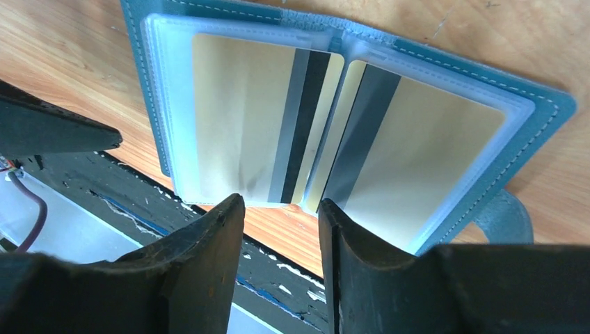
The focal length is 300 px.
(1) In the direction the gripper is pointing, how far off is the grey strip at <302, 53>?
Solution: It's 2.1cm.
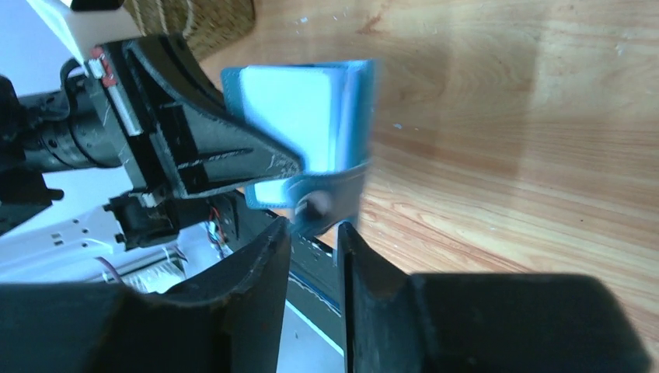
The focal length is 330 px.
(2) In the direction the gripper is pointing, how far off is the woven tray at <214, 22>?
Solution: It's 23.0cm.
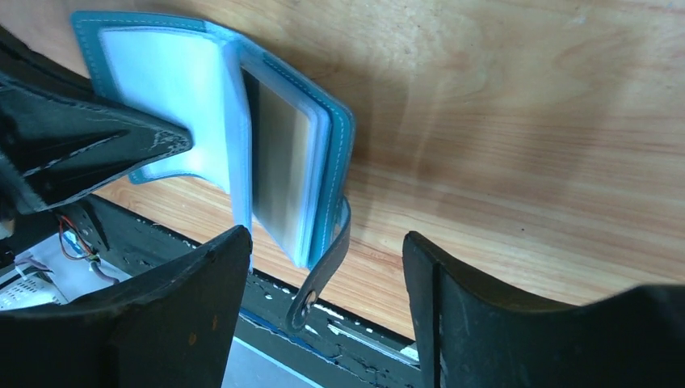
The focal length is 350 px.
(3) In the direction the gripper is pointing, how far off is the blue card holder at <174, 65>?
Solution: It's 7.8cm.
